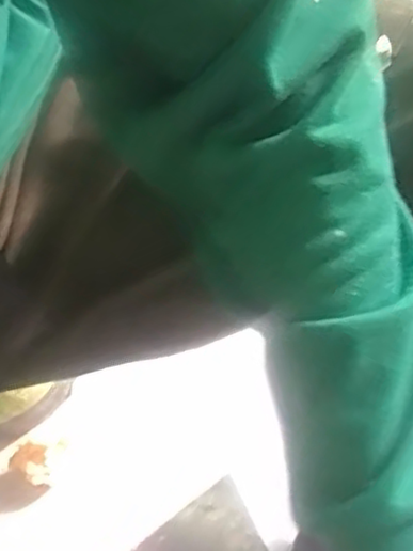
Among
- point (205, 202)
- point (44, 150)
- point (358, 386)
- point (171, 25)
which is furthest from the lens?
point (44, 150)

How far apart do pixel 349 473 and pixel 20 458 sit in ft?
1.55

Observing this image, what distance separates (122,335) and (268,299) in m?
0.17

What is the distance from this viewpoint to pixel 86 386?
2.462 ft

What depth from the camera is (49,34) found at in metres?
0.42

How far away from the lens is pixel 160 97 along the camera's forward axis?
1.017 feet

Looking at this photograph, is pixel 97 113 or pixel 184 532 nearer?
pixel 97 113

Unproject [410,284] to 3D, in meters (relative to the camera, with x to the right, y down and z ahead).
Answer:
(0.085, 0.004, 0.311)

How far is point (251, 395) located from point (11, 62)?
40.7cm

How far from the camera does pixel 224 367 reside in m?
0.72

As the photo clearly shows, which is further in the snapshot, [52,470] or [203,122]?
[52,470]

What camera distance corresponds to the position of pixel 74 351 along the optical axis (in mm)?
469

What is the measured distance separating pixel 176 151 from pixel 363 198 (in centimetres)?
8.2

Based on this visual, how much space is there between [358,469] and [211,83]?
0.536 feet

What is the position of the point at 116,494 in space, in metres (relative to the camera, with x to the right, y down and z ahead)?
(-0.084, 0.206, 0.709)

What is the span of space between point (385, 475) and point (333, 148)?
0.428 feet

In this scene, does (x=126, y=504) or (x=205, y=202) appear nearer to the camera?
(x=205, y=202)

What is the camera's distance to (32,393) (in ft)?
2.33

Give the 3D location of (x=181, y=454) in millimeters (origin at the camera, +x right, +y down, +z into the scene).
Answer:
(-23, 170, 715)

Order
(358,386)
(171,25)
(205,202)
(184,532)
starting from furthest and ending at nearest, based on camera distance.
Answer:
(184,532)
(205,202)
(358,386)
(171,25)

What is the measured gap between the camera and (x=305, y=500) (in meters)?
0.32

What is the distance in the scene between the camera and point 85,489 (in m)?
0.71

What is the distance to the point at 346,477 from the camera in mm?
305
